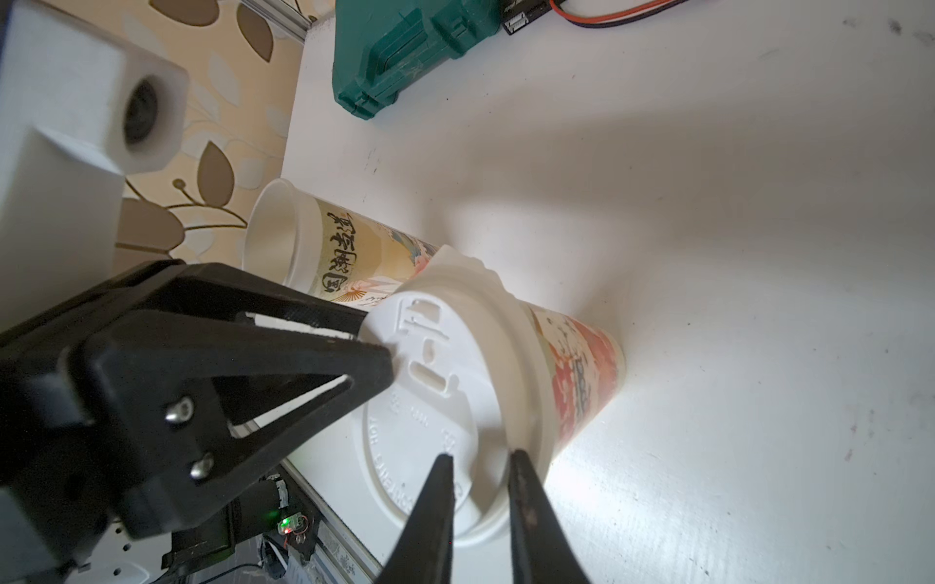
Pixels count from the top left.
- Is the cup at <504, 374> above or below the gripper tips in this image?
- above
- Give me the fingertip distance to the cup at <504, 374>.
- 27 mm
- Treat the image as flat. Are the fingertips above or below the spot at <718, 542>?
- above
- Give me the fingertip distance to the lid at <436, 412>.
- 25 mm
